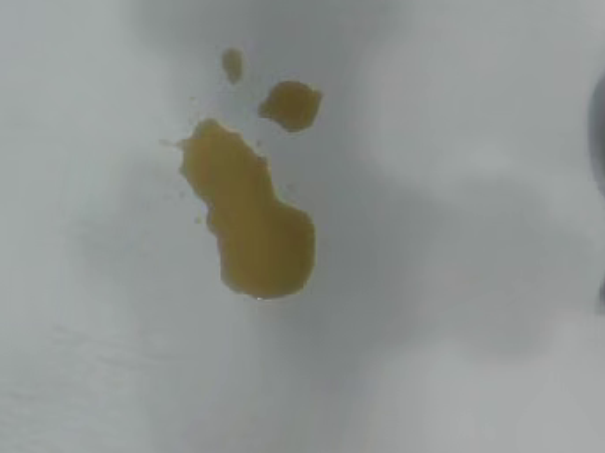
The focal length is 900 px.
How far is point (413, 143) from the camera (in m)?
0.32
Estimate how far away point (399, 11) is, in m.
0.32
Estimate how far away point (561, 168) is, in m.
0.30
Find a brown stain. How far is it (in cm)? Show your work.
Pixel: (265, 237)
Endpoints: (218, 122), (284, 295)
Apparent span = √((284 − 218)² + (295 − 122)²) = 185 px
True span ≈ 7.2 cm
Depth = focal length × true span / apparent span = 900 × 7.2 / 185 = 35.0 cm
